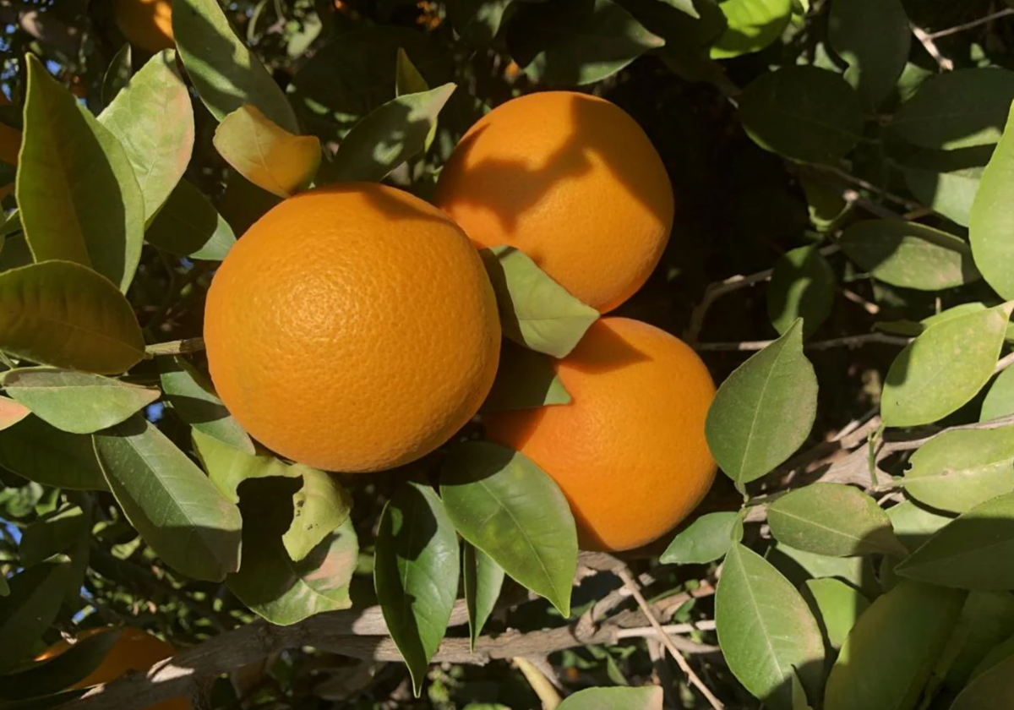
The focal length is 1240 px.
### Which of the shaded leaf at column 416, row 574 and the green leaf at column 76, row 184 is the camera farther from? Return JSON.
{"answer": "shaded leaf"}

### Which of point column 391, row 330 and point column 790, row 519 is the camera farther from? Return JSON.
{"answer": "point column 790, row 519"}

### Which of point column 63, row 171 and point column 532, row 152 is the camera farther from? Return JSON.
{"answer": "point column 532, row 152"}

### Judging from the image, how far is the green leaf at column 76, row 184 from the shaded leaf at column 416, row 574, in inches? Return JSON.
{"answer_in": 6.1}

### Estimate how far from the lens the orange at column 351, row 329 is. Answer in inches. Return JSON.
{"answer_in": 12.5}

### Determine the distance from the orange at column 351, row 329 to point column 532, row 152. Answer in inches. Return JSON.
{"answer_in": 3.6}

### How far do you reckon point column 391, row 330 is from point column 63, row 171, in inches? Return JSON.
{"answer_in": 3.6}

